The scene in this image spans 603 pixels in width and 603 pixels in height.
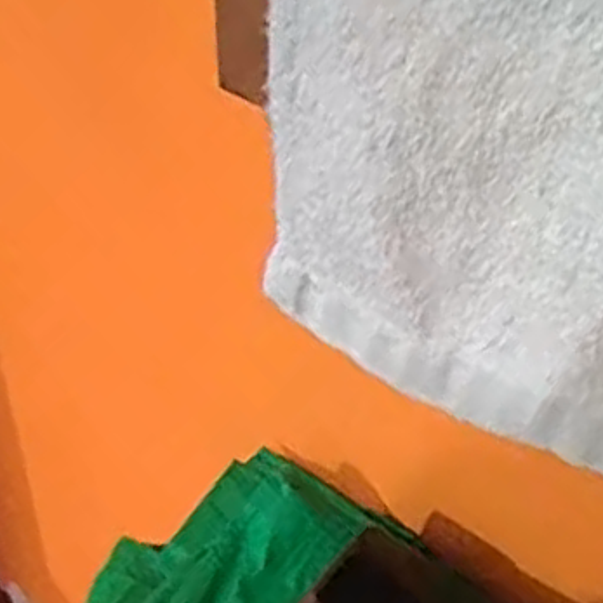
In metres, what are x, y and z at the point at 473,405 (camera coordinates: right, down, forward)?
(0.040, 0.025, 0.254)

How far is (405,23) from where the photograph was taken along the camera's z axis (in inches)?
8.17

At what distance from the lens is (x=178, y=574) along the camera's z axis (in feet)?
1.957

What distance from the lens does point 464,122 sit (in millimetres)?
215

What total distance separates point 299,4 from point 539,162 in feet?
0.185

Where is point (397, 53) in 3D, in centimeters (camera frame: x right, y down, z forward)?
(1.8, -4.7, 21.0)

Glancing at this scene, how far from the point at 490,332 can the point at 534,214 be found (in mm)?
31

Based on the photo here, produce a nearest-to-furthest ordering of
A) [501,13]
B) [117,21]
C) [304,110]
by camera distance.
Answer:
[501,13]
[304,110]
[117,21]

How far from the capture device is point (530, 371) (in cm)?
24.0

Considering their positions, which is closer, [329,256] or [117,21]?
[329,256]

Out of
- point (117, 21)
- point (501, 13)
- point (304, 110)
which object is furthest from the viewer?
point (117, 21)

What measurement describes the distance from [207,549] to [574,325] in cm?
41.4

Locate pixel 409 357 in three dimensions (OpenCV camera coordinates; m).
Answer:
(0.025, 0.013, 0.255)

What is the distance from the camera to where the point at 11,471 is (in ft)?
3.634

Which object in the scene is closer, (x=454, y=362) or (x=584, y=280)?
(x=584, y=280)

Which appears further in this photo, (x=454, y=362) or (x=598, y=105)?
(x=454, y=362)

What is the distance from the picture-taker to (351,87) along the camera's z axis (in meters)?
0.218

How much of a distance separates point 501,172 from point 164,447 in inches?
48.83

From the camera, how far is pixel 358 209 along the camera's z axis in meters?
0.232

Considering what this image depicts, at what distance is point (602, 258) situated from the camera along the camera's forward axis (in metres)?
0.218

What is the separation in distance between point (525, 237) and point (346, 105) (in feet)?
0.151

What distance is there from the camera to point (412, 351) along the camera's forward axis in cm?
25.4

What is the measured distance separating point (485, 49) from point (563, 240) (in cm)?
4.2
